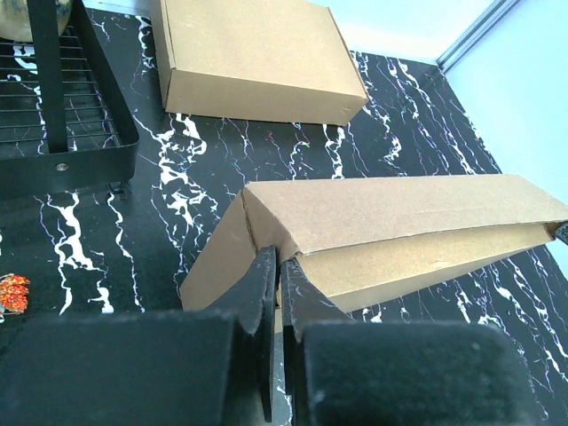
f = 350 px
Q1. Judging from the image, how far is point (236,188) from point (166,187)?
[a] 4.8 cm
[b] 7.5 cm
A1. [b] 7.5 cm

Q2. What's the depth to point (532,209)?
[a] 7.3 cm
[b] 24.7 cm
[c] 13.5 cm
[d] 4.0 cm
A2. [b] 24.7 cm

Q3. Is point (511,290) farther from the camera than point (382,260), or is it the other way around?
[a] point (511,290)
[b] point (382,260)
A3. [a] point (511,290)

